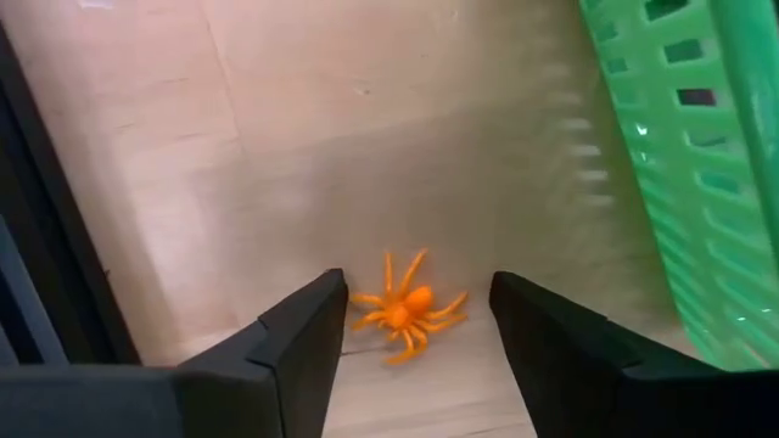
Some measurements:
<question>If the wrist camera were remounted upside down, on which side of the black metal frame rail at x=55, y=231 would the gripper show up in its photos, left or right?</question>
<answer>left</answer>
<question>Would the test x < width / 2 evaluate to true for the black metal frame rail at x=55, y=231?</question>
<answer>yes</answer>
